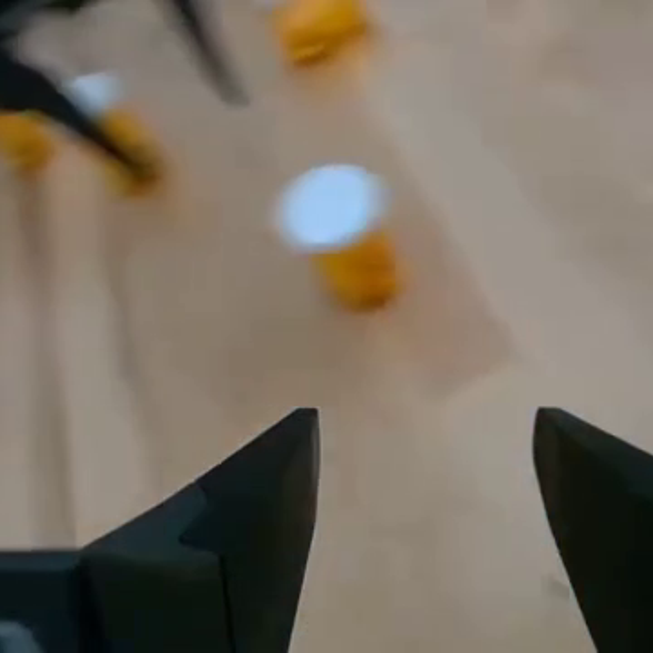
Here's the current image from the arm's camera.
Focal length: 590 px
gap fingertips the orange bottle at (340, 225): 6.2 in
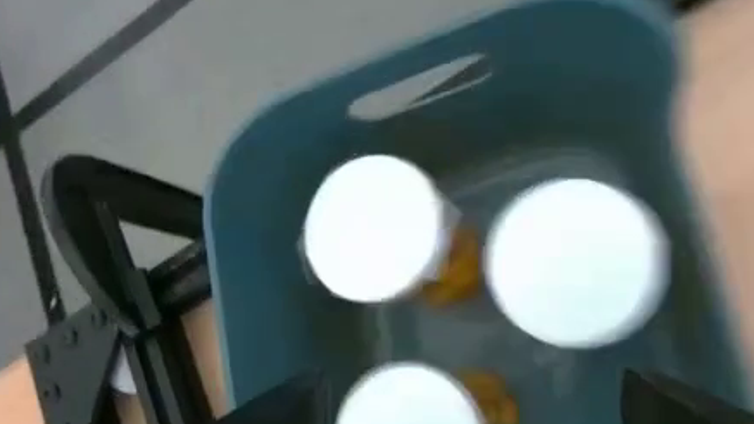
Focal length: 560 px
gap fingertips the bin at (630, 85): 4.2 in
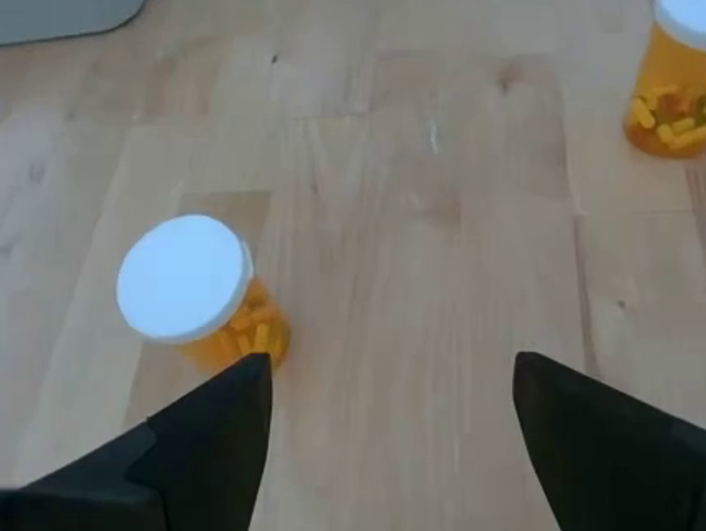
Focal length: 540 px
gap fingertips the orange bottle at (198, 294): 3.4 in
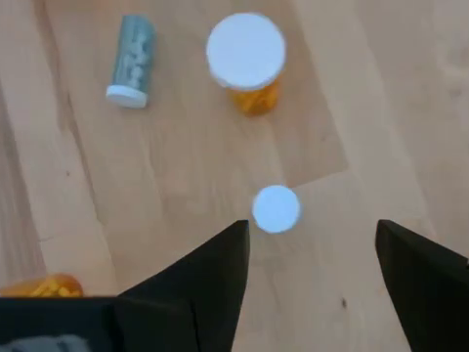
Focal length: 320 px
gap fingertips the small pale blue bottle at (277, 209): 2.6 in
